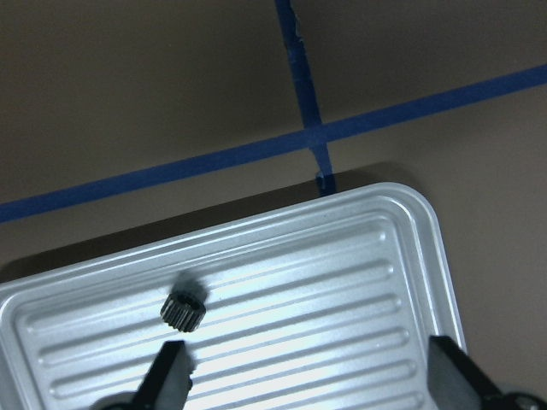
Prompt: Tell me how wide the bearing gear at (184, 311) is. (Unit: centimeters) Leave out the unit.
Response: 2.2

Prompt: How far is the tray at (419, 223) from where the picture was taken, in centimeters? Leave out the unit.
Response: 21.3

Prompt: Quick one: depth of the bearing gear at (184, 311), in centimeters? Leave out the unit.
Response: 21.0

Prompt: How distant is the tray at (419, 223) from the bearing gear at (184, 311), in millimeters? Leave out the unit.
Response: 134

